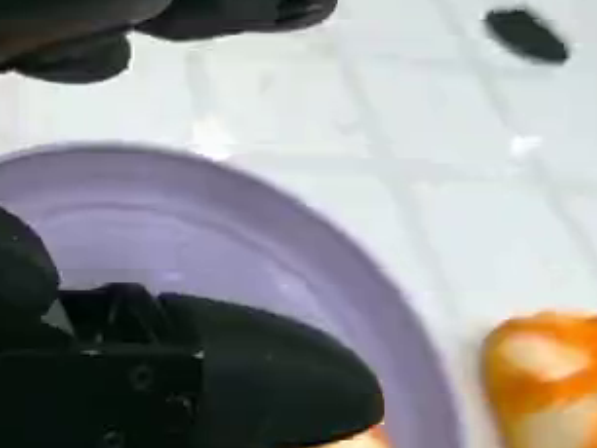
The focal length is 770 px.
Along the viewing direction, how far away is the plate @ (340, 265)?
292 millimetres
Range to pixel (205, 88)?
370 millimetres
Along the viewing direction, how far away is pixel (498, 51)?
485 millimetres
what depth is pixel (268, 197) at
295 millimetres
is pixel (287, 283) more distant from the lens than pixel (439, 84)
No
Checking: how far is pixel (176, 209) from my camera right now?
291 millimetres
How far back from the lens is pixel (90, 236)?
272 millimetres
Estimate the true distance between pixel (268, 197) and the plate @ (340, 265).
37 millimetres
